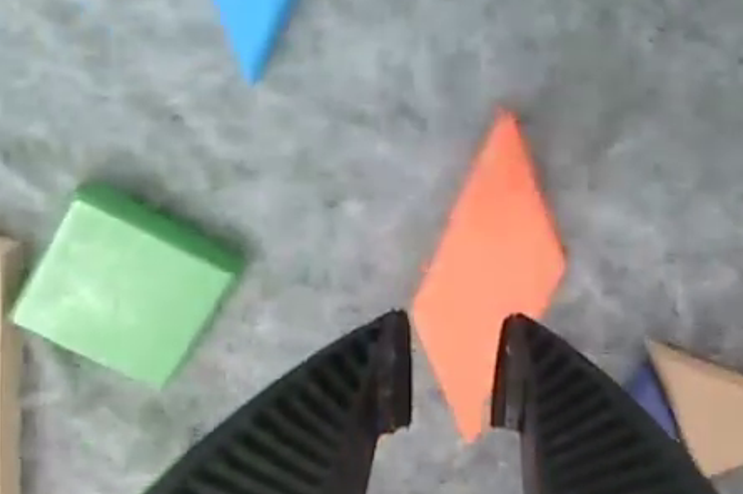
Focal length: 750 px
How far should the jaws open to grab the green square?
4 cm

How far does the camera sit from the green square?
16 cm

